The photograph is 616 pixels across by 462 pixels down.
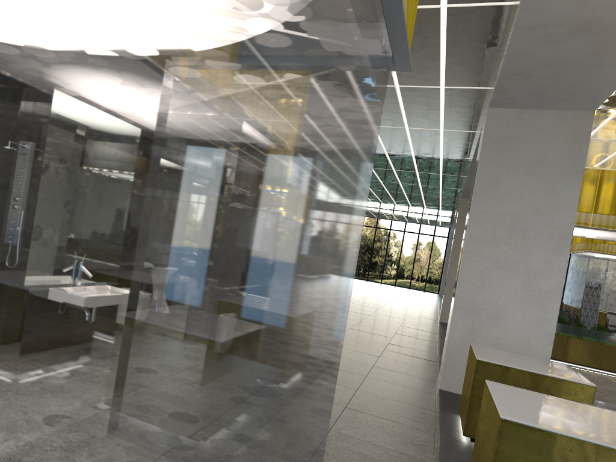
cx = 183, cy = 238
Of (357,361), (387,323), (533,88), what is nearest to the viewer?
(533,88)

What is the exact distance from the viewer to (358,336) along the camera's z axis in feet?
47.0

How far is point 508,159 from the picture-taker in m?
9.41

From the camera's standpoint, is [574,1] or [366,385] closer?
[574,1]

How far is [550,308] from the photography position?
29.6 ft

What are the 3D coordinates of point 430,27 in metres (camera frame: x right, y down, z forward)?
(3.83, -3.26, 7.94)

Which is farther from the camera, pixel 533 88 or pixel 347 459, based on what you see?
pixel 533 88

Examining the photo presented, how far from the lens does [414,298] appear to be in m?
33.9

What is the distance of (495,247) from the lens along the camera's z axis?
9.42m

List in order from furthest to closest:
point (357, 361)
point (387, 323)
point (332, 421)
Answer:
point (387, 323) → point (357, 361) → point (332, 421)

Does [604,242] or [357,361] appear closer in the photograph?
[357,361]

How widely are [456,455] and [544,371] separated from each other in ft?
5.38

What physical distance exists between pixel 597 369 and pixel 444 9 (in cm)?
1387

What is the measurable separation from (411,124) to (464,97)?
9.33ft

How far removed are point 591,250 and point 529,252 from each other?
63.6 ft

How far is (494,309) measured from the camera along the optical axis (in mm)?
9382

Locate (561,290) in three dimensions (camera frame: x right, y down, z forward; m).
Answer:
(6.59, 0.91, 8.95)

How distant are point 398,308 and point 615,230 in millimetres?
10698

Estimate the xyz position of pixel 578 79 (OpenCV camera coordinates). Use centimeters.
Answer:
(588, -237, 762)

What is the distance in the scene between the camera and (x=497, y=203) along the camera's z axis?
9.44 m

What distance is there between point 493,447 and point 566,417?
835 mm

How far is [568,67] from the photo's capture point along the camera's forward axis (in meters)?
7.28

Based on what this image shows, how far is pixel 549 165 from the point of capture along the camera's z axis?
9120 mm
